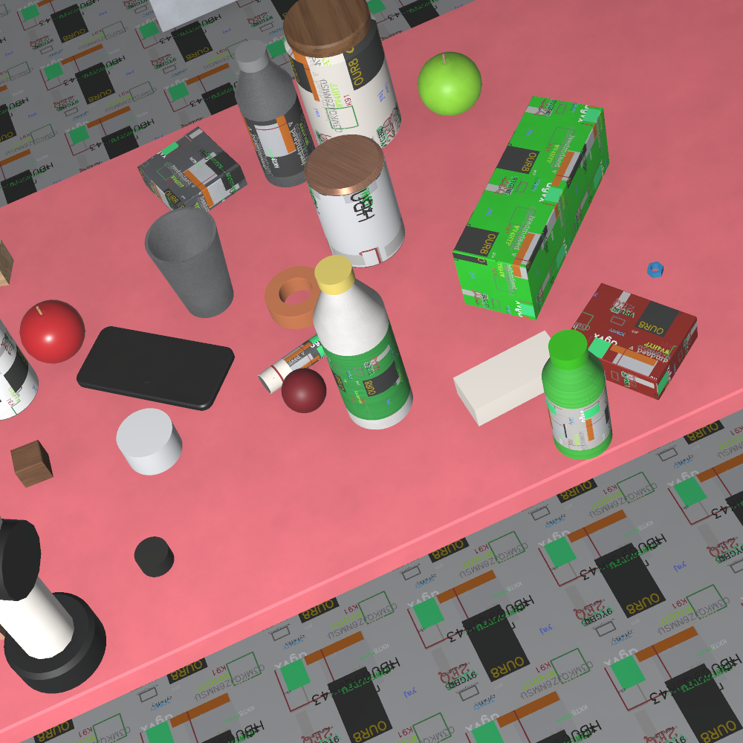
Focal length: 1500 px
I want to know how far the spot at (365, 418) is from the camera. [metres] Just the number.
1.29
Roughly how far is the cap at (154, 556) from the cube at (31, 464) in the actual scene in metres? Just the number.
0.16
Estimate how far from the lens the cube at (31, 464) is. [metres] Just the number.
1.33
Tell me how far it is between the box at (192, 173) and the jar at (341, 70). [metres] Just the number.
0.20
